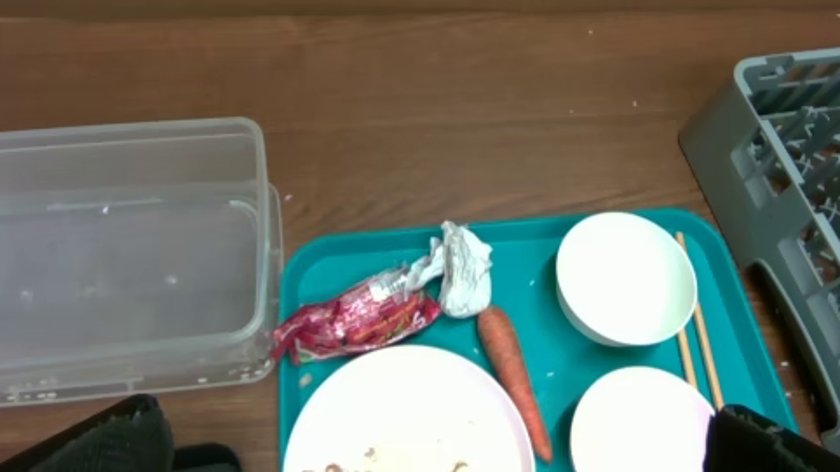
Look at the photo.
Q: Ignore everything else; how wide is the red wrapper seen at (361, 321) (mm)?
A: Around 50 mm
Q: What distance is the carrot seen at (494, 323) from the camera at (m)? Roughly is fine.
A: Around 0.47 m
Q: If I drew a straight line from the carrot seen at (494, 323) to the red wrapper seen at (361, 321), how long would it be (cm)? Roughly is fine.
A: Around 11 cm
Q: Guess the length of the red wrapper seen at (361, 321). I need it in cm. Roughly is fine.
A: Around 13 cm
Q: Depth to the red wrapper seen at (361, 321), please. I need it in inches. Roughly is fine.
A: Around 18 in
